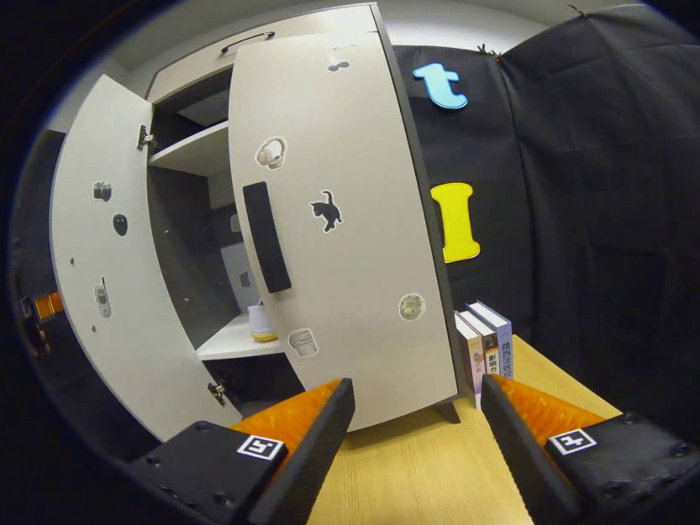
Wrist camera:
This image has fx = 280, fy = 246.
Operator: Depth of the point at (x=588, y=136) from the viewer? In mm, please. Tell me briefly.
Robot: The camera is 489 millimetres from the point at (x=588, y=136).
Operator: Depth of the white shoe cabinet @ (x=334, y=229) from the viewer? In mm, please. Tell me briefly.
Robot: It's 371 millimetres away.
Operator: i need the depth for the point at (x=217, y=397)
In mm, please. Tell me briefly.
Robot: Approximately 448 millimetres.
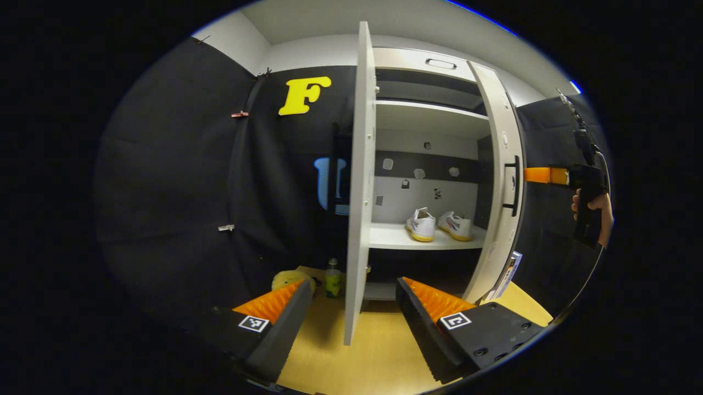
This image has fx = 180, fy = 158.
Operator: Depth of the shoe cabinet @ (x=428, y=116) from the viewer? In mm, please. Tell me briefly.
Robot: The camera is 476 millimetres from the shoe cabinet @ (x=428, y=116).
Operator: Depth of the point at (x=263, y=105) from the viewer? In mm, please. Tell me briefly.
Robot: It's 806 millimetres away.
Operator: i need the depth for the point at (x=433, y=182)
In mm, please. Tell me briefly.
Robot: Approximately 664 millimetres.
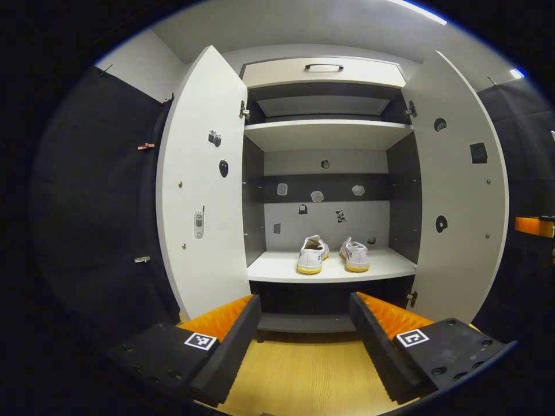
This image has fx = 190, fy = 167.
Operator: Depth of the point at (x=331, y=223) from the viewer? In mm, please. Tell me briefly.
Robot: The camera is 660 millimetres from the point at (x=331, y=223).
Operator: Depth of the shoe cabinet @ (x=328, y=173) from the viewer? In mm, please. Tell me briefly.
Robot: It's 656 millimetres away.
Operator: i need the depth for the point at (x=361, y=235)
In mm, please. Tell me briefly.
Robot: Approximately 639 millimetres.
